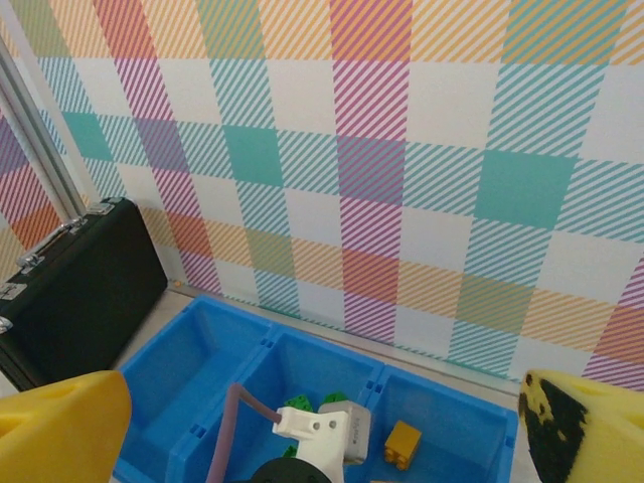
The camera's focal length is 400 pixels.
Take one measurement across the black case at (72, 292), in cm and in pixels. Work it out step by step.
Actual size ≈ 21.1 cm
Edges: (36, 247), (119, 352)
Size in pixels = √((119 - 36)² + (352 - 247)²) = 134 px
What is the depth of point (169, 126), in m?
0.60
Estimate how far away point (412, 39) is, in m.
0.40
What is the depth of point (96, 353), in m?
0.60
